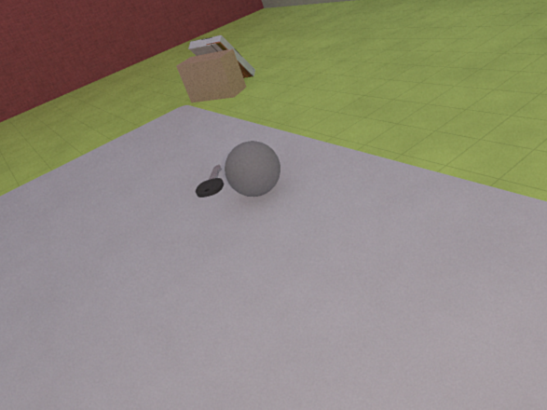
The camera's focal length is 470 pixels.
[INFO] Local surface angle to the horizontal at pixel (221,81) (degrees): 90
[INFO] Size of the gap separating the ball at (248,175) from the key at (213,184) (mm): 23
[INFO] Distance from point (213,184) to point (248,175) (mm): 64
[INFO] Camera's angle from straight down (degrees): 60
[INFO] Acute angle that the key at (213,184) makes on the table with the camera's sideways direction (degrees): 84
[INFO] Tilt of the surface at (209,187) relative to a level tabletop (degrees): 2
